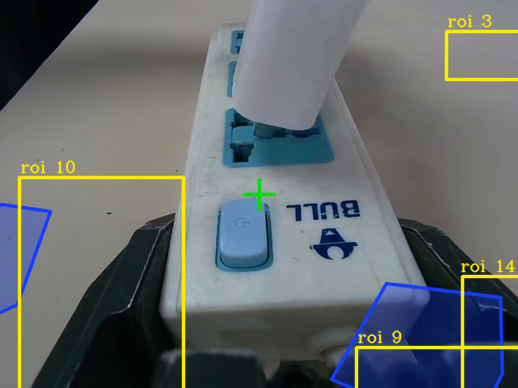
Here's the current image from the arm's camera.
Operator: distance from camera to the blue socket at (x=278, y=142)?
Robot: 9 centimeters.
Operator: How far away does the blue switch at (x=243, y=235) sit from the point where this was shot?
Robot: 7 centimeters.
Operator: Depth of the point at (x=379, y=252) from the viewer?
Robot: 7 centimeters.
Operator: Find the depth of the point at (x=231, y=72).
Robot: 13 centimeters.
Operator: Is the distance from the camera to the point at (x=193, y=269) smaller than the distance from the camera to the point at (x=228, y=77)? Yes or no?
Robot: Yes.
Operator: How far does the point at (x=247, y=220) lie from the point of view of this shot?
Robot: 7 centimeters.
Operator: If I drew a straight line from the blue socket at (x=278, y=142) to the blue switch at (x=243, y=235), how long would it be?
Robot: 3 centimeters.
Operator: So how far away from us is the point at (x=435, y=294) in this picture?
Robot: 6 centimeters.
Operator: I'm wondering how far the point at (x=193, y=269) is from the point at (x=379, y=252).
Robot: 4 centimeters.
